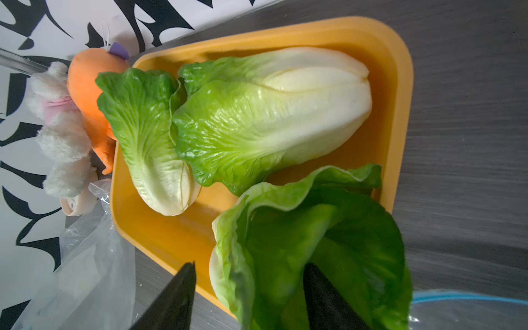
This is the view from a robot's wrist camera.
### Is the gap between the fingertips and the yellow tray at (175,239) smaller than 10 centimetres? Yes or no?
No

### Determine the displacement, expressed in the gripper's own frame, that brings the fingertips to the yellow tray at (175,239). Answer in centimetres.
Left by 11.4 centimetres; down by 11.7 centimetres; forward by 12.9 centimetres

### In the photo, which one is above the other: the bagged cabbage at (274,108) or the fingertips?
The bagged cabbage at (274,108)

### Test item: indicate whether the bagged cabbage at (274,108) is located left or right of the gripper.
Right

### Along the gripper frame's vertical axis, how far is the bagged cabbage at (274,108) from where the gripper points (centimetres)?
Up by 6.2 centimetres

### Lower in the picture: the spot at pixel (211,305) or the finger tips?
The spot at pixel (211,305)

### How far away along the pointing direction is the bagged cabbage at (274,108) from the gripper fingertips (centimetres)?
8.0 centimetres

